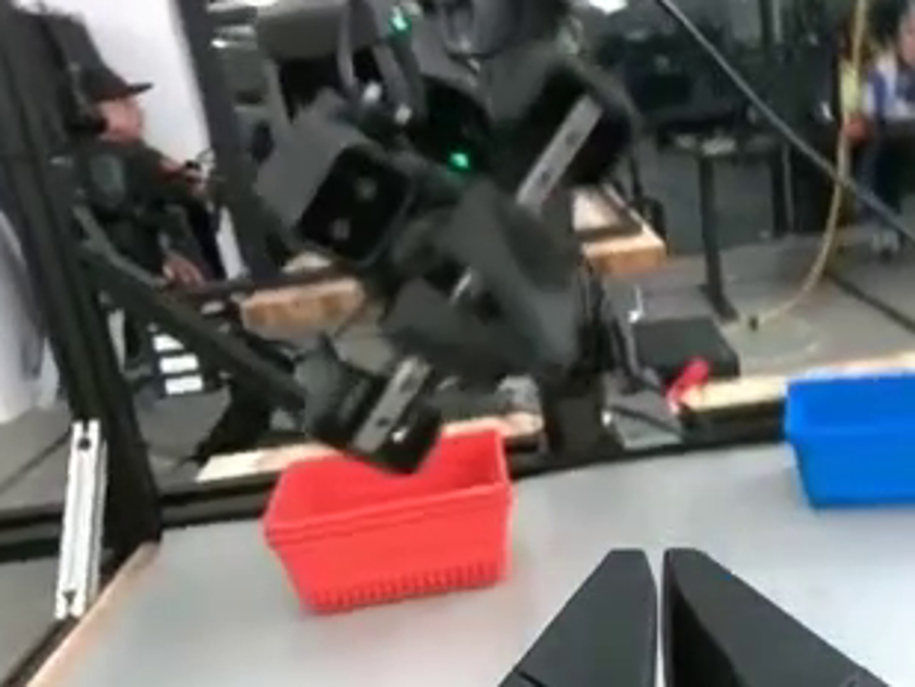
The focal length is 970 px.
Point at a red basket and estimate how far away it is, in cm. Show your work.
Position in the image: (389, 516)
Edge pixels: (269, 547), (514, 499)
Size in the image = sqrt((514 - 269)^2 + (547 - 499)^2) = 250 px
Real size: about 14.8 cm
Distance = focal length * real size / size in the image = 970 * 14.8 / 250 = 57.4 cm
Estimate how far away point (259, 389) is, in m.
0.75
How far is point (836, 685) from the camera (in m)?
0.07
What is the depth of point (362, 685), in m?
0.53
